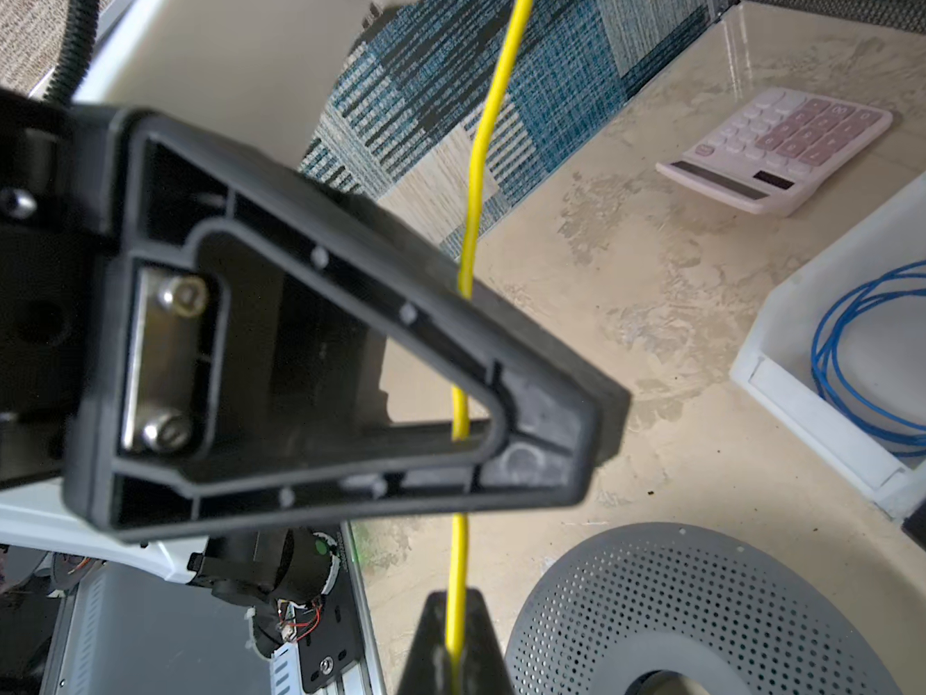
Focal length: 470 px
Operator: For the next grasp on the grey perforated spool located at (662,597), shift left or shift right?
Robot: right
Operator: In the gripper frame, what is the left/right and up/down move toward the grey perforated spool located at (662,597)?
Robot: right 120 millimetres and down 146 millimetres
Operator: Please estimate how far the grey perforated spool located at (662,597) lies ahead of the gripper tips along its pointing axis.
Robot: 117 millimetres
